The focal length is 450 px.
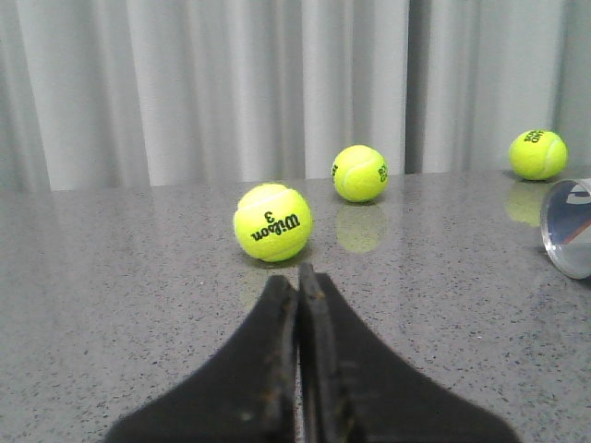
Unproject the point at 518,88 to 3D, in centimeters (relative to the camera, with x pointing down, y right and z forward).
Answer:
(-16.2, 31.8, 65.4)

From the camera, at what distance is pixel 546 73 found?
24.93 inches

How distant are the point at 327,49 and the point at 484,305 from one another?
421 mm

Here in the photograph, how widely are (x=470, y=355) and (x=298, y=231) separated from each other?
162 mm

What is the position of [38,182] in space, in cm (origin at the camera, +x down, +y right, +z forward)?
(-2.8, -38.0, 67.3)

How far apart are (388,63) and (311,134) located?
143 millimetres

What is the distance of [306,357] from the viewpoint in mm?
101

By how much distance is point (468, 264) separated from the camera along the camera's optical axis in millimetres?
375

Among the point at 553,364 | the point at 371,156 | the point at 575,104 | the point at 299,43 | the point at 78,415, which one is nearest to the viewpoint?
the point at 78,415

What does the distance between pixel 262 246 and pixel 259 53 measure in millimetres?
348

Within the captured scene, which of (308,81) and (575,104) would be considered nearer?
(308,81)

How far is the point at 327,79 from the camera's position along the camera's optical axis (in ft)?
2.066

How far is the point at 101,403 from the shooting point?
24.1 centimetres

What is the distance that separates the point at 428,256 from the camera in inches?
15.53

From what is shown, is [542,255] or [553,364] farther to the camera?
[542,255]

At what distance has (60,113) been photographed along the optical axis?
627mm

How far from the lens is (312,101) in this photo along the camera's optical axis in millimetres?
635

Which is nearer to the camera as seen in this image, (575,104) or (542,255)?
(542,255)

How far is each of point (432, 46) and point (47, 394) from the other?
1.937 feet

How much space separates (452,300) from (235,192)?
367 mm

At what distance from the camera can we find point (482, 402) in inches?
8.98

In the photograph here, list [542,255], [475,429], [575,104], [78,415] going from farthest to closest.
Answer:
[575,104] → [542,255] → [78,415] → [475,429]

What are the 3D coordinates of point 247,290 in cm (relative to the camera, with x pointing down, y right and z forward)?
(6.9, -3.8, 35.0)
